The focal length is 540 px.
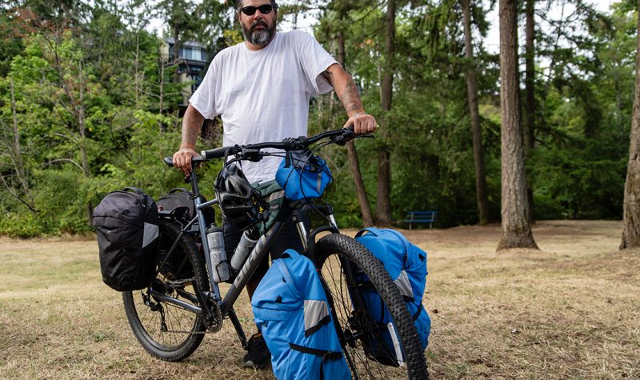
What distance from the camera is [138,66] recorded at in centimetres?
2055

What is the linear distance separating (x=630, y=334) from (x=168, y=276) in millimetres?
2999

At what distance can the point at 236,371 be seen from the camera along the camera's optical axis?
302 cm

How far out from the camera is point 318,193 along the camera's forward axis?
7.63ft

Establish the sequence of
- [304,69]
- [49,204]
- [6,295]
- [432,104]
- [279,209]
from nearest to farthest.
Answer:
[279,209], [304,69], [6,295], [49,204], [432,104]

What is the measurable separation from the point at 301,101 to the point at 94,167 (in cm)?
1710

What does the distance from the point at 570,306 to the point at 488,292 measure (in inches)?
39.5

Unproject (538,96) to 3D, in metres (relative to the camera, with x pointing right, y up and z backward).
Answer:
(8.24, 3.54, -20.22)

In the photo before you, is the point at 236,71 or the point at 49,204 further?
the point at 49,204

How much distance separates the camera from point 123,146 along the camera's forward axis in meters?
18.2

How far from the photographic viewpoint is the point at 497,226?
1919 centimetres

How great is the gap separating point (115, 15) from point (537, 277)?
928 inches

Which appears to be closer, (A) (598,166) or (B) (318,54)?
(B) (318,54)

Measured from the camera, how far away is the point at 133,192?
10.4 ft

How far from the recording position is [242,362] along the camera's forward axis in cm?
315

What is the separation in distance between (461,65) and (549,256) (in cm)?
902

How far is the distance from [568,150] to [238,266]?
18049 millimetres

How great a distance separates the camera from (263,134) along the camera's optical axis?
279 cm

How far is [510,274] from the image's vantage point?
7.19 meters

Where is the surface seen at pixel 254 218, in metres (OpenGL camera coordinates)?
(-0.30, -0.13, -2.47)

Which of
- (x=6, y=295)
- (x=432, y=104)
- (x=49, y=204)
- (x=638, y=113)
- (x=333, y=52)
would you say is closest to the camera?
(x=6, y=295)

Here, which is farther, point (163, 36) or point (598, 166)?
point (163, 36)

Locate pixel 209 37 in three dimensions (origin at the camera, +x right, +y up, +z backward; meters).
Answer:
(-4.90, 6.76, -23.67)
